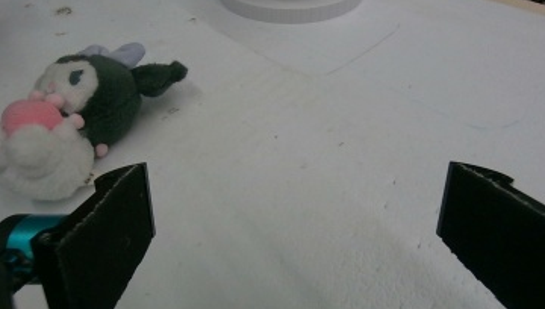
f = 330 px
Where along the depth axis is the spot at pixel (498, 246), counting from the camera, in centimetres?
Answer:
7.9 cm
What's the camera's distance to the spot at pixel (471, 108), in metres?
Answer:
0.241 m
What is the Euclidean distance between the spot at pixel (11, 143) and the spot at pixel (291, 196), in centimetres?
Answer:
15.0 cm
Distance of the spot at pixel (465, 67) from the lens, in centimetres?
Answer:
27.4 cm
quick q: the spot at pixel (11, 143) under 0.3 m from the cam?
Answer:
yes
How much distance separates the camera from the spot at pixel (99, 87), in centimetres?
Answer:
19.5 cm
